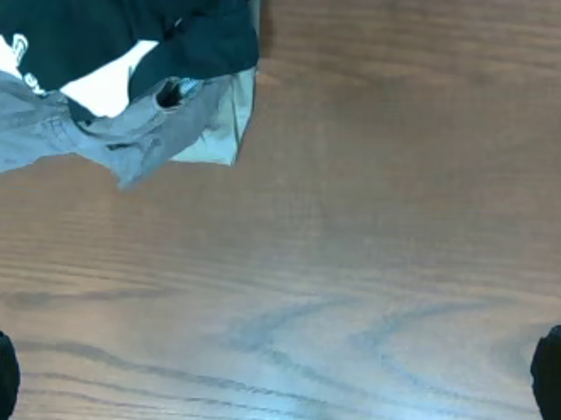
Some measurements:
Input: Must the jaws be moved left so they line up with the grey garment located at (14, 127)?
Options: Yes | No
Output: Yes
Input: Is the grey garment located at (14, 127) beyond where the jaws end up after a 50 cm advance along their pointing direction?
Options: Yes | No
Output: No
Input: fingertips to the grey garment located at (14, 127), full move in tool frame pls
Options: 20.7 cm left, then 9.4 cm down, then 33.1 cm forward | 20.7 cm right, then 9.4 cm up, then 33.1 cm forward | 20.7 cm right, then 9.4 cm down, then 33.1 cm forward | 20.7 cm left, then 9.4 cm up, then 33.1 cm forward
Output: 20.7 cm left, then 9.4 cm down, then 33.1 cm forward
